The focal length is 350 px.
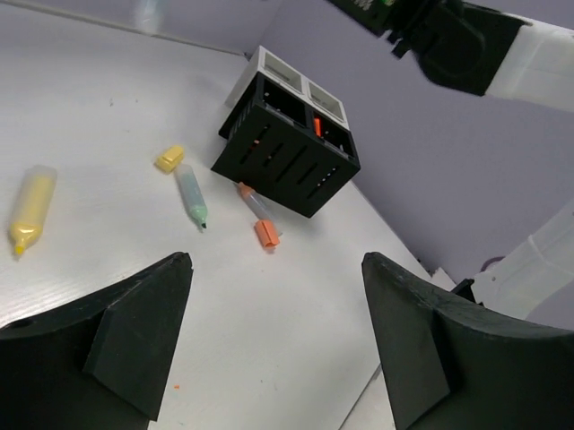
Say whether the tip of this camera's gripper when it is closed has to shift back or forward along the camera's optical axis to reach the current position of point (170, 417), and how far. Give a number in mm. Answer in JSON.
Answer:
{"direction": "forward", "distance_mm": 142}

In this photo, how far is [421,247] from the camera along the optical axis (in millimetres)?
817

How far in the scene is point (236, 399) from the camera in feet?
1.098

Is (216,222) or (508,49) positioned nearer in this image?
(508,49)

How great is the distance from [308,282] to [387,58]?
548 mm

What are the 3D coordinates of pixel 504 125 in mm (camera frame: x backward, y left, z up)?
(-672, -416, 183)

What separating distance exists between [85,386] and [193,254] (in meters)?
0.342

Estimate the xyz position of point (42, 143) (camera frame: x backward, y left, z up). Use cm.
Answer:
(-37.7, 26.8, 8.3)

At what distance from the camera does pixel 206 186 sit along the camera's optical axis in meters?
0.499

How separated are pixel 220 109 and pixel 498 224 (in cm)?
60.4

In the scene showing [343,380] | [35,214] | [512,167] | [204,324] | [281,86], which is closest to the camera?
[35,214]

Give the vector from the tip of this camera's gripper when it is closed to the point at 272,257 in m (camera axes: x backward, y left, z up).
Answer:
(-0.341, 0.018, -0.036)

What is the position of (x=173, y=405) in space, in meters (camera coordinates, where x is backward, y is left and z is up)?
(-0.298, 0.099, -0.159)

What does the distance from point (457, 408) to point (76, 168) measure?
42.4 cm

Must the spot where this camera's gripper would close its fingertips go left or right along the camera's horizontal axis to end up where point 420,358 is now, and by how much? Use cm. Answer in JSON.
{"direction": "right", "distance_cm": 3.8}

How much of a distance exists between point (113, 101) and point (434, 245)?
0.693 m

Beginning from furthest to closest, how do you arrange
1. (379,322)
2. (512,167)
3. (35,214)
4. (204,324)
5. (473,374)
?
1. (512,167)
2. (204,324)
3. (35,214)
4. (379,322)
5. (473,374)

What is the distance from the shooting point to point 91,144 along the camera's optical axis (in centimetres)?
41.9

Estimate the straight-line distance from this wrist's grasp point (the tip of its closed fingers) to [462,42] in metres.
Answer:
0.224

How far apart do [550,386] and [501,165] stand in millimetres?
760

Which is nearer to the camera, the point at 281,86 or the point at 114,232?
the point at 114,232

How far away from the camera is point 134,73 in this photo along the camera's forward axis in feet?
1.835

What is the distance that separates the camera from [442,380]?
0.073m

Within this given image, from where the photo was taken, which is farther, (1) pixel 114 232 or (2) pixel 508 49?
(1) pixel 114 232

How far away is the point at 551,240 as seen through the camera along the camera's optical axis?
383mm

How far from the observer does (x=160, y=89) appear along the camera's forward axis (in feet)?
1.897

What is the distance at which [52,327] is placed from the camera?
0.070 metres
